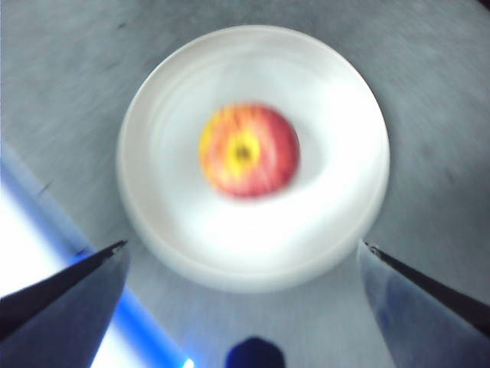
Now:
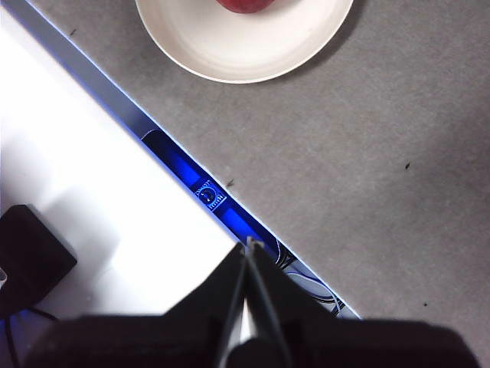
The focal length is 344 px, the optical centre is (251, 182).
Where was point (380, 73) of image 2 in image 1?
hidden
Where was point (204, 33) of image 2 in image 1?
[201, 208]
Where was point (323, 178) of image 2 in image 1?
out of view
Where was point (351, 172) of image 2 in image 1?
out of view
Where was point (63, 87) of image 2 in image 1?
[26, 256]
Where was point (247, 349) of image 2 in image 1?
on the gripper
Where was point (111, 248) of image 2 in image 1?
out of view
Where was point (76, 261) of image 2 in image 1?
out of view
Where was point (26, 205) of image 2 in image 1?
out of view
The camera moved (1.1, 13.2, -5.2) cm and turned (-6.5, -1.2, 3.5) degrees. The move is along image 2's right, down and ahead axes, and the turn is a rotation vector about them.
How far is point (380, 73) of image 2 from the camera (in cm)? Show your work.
Same point in image 1: hidden, so can't triangulate
Depth by eye: about 31.4 cm
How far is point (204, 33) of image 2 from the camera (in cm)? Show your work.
Same point in image 1: (201, 208)
Lens distortion: small
With the camera's turn undone = (201, 208) rotated by (6.5, 1.2, -3.5) degrees = (209, 172)
Shift in y = 172 - 33 = 139 px
Pixels from centre = 172 - 182 = -10 px
Depth = (focal length * move down - pixels from centre * move ahead) / shift = (344 * 13.2 - (-10) * (-5.2)) / 139 = (4540.8 - 52) / 139 = 4488.8 / 139 = 32.3 cm
